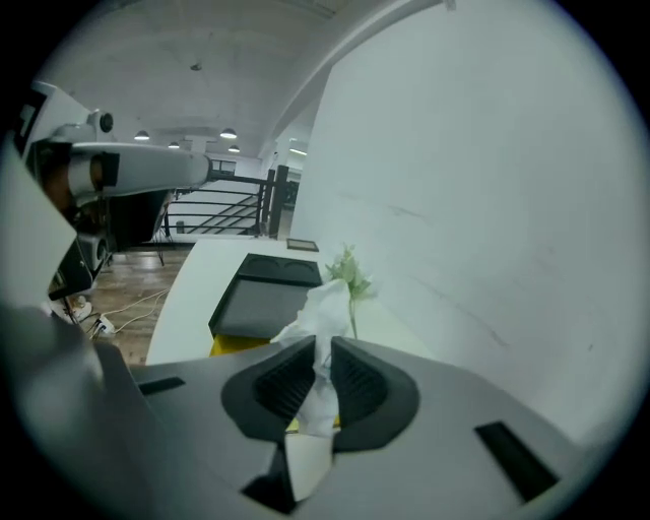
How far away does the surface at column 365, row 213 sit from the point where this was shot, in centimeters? It's roughly 55.8 cm from the lens.
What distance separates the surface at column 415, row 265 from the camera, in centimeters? 38.3 cm from the camera.
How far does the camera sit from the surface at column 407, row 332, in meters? The depth is 0.374 m.
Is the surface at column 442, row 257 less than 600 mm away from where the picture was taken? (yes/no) Yes.
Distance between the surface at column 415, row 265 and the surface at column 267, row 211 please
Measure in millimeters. approx 3002 mm
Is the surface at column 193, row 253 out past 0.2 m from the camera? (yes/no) Yes.
